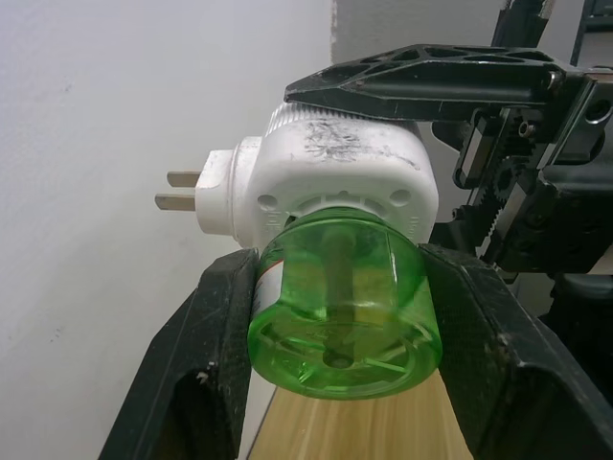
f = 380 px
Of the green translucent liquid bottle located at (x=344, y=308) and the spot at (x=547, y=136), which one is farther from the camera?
the spot at (x=547, y=136)

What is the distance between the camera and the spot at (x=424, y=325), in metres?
approx. 0.071 m

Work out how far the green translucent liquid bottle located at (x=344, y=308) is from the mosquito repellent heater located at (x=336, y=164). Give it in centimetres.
approx. 3.3 cm

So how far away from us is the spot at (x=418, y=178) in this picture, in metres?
approx. 0.088 m

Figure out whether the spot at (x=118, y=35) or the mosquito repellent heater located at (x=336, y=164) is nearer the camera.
the mosquito repellent heater located at (x=336, y=164)

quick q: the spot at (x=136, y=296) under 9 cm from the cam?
no

